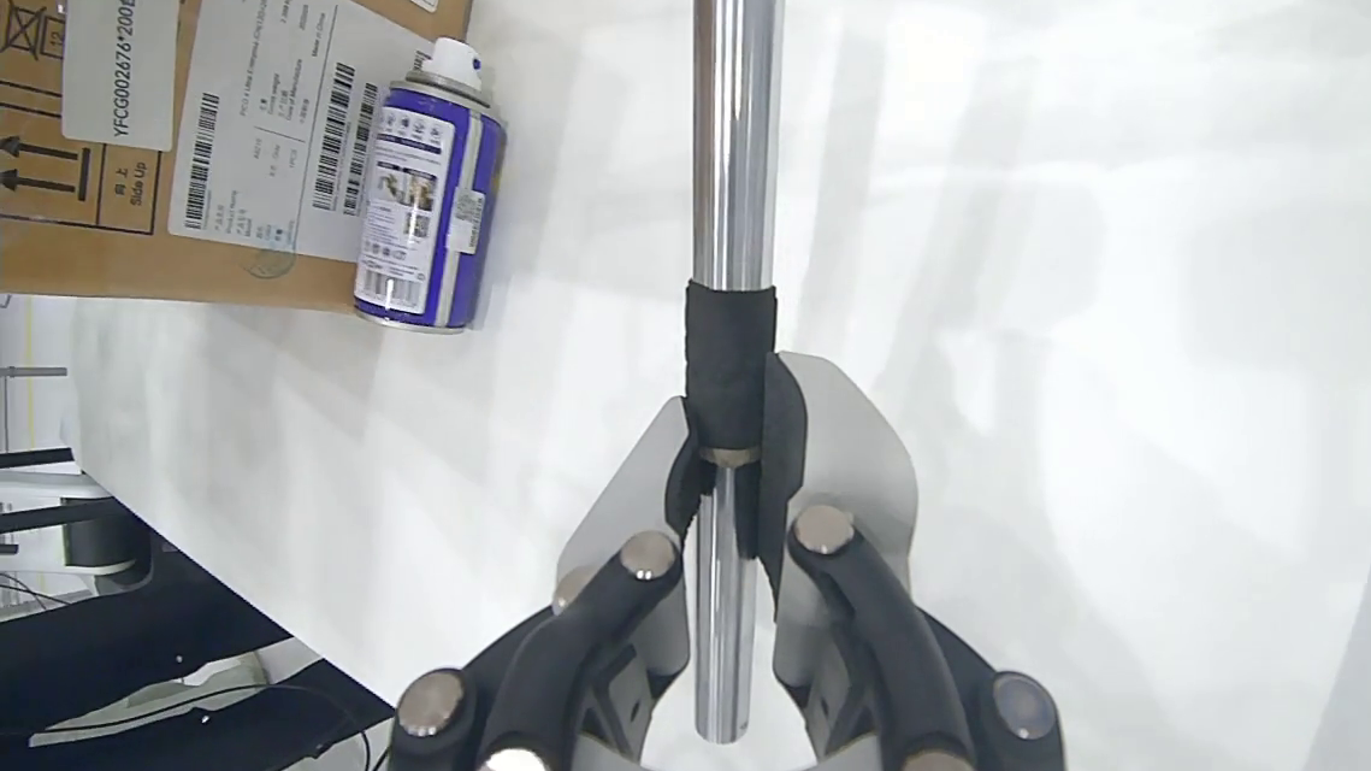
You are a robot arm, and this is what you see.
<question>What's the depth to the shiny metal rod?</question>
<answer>8.8 centimetres.</answer>
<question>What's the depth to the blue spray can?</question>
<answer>23.5 centimetres.</answer>
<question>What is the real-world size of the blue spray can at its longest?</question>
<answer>12.5 centimetres.</answer>
